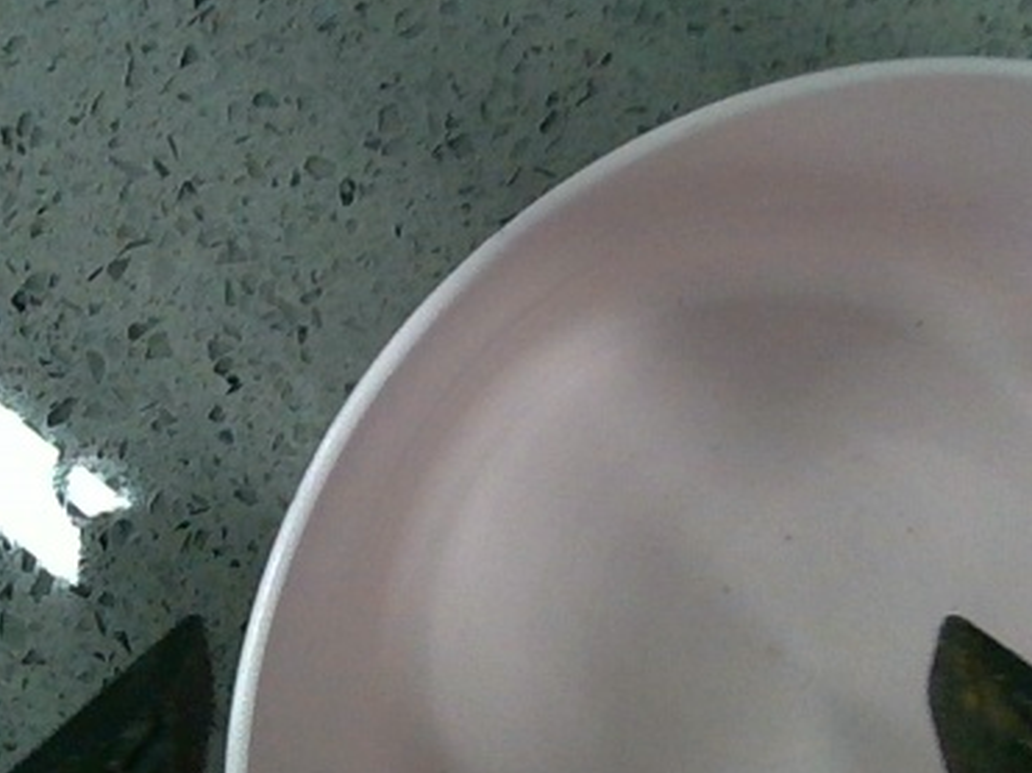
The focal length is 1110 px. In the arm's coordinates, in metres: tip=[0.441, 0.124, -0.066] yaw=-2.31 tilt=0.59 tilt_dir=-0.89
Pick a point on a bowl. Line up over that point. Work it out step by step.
Bowl: pixel (401, 362)
Going straight down, the gripper lands at: (500, 602)
Offset right in the picture ≈ -0.015 m
Offset up in the picture ≈ 0.024 m
Picture right, in the arm's axes = (cos(yaw), sin(yaw)) = (cos(-2.31), sin(-2.31)) = (-0.674, -0.739)
Picture up, in the arm's axes = (-sin(yaw), cos(yaw)) = (0.739, -0.674)
Move = offset right · picture right + offset up · picture up = -0.015 · (-0.674, -0.739) + 0.024 · (0.739, -0.674) = (0.028, -0.005) m
New position = tip + move = (0.441, 0.124) + (0.028, -0.005) = (0.469, 0.119) m
Distance to move = √(0.028² + (-0.005)²) = 0.028 m
Lined up to begin with (within 0.02 m)? 0.028 ≥ 0.02, so no
